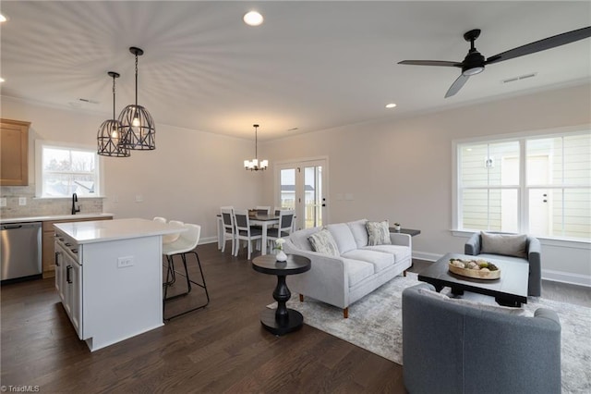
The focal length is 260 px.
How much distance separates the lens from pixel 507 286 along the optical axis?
2.32 meters

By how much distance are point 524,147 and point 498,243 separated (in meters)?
1.68

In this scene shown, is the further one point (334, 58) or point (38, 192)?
point (38, 192)

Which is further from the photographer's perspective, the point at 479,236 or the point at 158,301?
the point at 479,236

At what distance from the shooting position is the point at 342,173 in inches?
250

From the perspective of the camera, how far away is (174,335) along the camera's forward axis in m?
2.48

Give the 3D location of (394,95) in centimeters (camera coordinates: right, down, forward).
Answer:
(162, -165, 431)

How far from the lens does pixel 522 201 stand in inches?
167

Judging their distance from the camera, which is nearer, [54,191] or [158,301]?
[158,301]

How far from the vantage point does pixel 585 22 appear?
248cm

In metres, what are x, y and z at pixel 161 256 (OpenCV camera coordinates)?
(-1.35, 0.60, 2.67)

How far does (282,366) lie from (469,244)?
3.10 metres

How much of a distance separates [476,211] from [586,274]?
1.58 metres

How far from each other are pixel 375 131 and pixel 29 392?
6.00 metres

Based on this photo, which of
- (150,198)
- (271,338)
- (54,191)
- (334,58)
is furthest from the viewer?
(150,198)

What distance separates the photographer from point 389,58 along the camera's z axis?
310 centimetres

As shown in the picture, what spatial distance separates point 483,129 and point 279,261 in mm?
4253

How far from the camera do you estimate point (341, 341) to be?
2.37 m

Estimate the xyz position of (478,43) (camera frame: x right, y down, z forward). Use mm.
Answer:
(1966, -1639, 2836)

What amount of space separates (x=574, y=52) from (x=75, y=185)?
7.67 m

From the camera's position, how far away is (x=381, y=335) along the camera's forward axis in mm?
2465

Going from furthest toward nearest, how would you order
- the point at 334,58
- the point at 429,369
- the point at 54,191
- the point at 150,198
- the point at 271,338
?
the point at 150,198
the point at 54,191
the point at 334,58
the point at 271,338
the point at 429,369

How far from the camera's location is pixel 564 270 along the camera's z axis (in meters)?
3.91
